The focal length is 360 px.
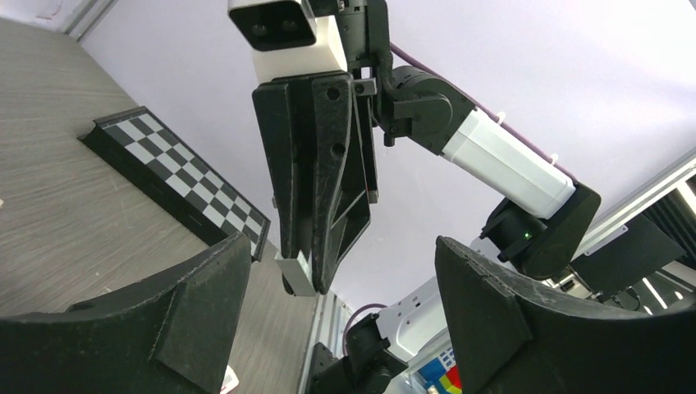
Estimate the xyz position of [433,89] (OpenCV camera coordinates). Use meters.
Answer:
(0.074, -0.094, 0.304)

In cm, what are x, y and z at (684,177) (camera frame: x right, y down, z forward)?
(68.6, -4.4, 71.4)

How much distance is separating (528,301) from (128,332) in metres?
0.081

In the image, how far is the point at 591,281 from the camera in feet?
2.879

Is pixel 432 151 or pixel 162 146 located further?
pixel 162 146

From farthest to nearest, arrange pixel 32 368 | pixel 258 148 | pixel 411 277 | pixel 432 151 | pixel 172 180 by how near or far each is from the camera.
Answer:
pixel 411 277 → pixel 258 148 → pixel 172 180 → pixel 432 151 → pixel 32 368

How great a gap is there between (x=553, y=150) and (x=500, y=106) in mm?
148

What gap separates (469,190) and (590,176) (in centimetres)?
25.1

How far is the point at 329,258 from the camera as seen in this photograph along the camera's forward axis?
0.662 feet

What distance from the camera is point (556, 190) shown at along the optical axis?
1.308ft

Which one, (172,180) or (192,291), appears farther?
(172,180)

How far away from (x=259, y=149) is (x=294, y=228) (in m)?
0.579

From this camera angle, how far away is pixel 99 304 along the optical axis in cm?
7.4

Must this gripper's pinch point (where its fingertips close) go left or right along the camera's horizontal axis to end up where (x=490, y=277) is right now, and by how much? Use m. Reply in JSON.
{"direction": "right", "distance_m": 0.040}

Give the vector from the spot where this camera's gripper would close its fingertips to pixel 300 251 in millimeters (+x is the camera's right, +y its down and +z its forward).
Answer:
(-23, 10, 42)

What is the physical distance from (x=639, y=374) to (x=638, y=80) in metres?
0.866

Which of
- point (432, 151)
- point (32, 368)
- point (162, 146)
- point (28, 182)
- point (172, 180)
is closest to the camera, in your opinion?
point (32, 368)

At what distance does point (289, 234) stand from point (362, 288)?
2.180 ft

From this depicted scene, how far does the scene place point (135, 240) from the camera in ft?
1.488

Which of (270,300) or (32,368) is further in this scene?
(270,300)

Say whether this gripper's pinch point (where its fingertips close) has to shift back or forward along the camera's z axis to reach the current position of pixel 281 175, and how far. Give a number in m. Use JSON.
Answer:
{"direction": "forward", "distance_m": 0.062}

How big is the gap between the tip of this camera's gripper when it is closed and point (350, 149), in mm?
93

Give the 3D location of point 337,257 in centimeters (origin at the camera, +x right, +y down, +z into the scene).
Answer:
(-0.6, 3.6, 21.9)

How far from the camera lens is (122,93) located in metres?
0.683

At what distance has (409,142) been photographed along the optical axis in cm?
73.7

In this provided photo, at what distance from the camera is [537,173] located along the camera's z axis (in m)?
0.383

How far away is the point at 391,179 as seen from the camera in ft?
2.487
